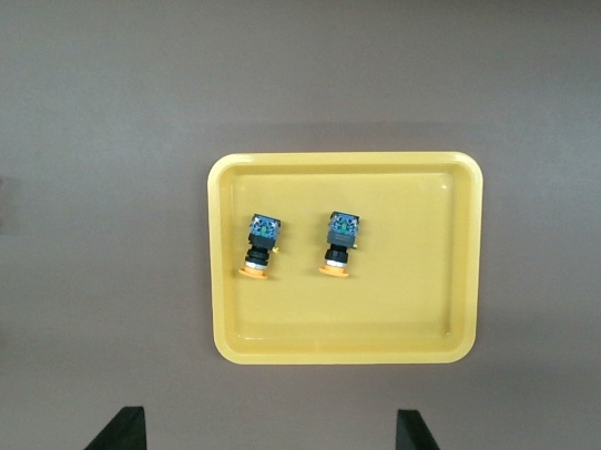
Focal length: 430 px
Estimate the distance from the camera to the yellow tray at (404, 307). No need to be exact. 0.57m
Measure the sideways offset of the yellow tray from the jaws. No need to be exact. Right: 0.15m
